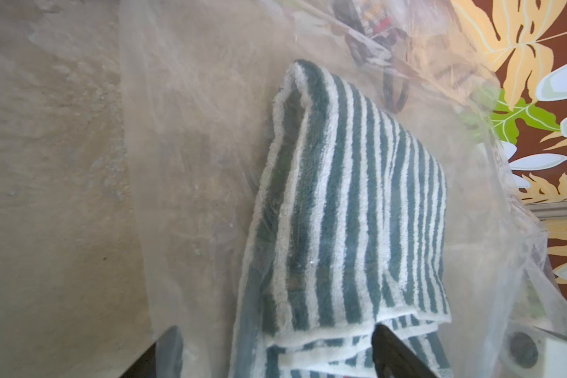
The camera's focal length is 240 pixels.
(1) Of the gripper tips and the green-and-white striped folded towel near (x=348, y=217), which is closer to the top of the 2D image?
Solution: the green-and-white striped folded towel near (x=348, y=217)
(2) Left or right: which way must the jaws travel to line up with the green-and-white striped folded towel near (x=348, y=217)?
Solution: right
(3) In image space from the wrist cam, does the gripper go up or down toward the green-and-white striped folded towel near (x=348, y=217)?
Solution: up
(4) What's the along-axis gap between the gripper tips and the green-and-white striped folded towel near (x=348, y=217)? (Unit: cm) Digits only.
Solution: 5.5
